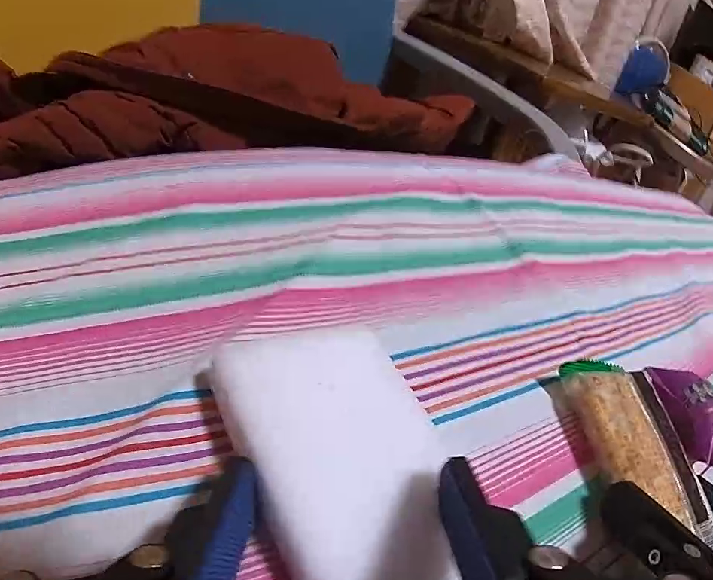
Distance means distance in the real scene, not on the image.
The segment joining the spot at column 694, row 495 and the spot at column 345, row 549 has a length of 139 mm.
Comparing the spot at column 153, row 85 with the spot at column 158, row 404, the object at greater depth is the spot at column 153, row 85.
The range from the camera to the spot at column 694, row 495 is 131 mm.
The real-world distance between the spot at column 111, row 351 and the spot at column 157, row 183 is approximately 114 mm.
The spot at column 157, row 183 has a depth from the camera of 223 mm.
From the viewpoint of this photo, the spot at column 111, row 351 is 141 mm away.
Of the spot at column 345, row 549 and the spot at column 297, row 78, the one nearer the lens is the spot at column 345, row 549.
